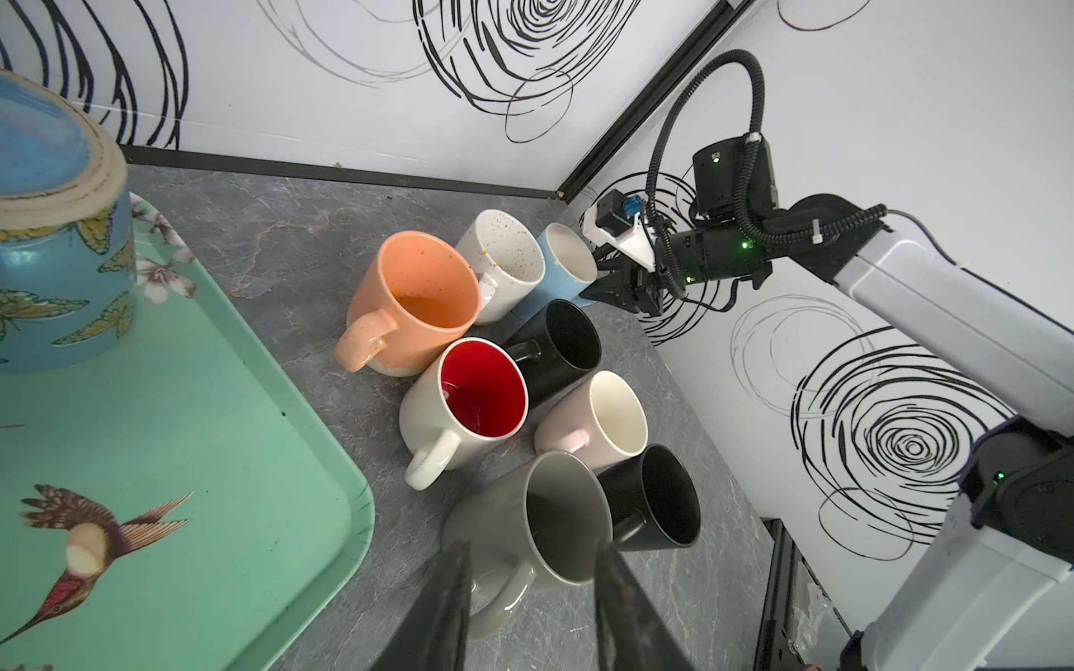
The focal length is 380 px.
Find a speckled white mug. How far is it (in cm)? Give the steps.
Position in the image: (501, 280)
Opposite edges: (488, 210), (514, 306)
Size in pixels = √((514 − 488)² + (306 − 210)²) = 99 px
Actual size ≈ 10.0 cm
Distance from the camera = focal length × actual size ÷ size in pixels = 380 × 10.0 ÷ 99 = 38.4 cm
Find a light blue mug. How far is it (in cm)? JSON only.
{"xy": [564, 259], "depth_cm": 46.6}
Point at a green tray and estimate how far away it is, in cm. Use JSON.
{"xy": [177, 415], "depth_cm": 23.3}
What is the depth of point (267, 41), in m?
0.315
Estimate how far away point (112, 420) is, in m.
0.214
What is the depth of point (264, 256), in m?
0.318
